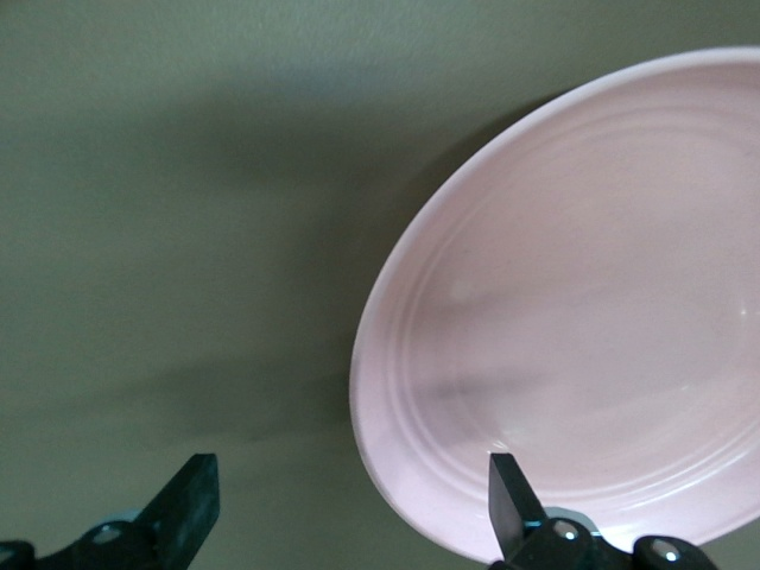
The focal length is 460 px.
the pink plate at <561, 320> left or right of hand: Right
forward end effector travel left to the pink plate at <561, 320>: 0.5 centimeters
